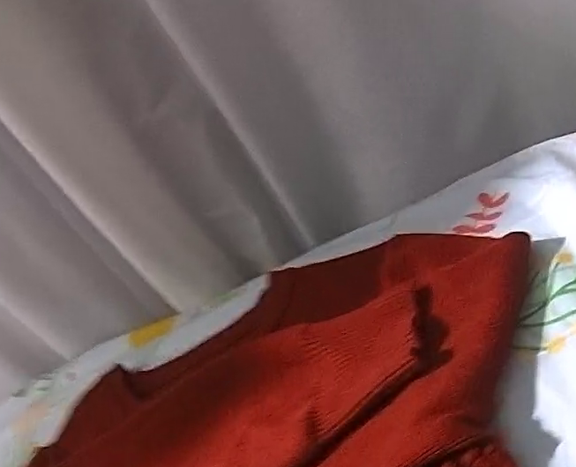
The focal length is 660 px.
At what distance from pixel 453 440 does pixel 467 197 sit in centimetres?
22.2

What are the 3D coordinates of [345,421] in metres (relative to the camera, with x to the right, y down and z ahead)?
(0.028, 0.093, 0.318)

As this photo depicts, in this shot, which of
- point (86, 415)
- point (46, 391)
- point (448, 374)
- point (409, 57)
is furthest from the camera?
point (46, 391)

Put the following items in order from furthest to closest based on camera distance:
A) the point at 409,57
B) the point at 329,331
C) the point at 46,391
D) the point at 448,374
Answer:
the point at 46,391 → the point at 409,57 → the point at 329,331 → the point at 448,374

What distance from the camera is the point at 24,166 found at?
21.33 inches

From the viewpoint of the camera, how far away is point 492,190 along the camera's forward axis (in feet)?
1.404

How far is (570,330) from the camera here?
0.958 feet

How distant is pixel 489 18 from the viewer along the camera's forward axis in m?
0.420

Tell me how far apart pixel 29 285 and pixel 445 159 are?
15.92 inches

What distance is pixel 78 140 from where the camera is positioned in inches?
19.37

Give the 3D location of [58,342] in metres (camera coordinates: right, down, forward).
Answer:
(-0.241, 0.104, 0.654)

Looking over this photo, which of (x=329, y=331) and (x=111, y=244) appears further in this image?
(x=111, y=244)

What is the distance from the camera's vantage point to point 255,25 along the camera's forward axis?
45.5cm

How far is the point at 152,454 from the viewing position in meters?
0.407

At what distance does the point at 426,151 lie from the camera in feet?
1.603

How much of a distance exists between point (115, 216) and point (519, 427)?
1.190ft

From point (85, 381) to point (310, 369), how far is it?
0.313 meters

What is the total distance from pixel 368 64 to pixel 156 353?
11.06 inches

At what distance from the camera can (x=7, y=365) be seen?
70.7 centimetres

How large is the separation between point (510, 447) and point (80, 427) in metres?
0.376

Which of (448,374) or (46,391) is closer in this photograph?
(448,374)

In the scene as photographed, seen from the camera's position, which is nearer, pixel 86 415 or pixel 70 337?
pixel 86 415

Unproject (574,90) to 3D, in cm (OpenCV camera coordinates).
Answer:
(19.8, -11.0, 43.4)
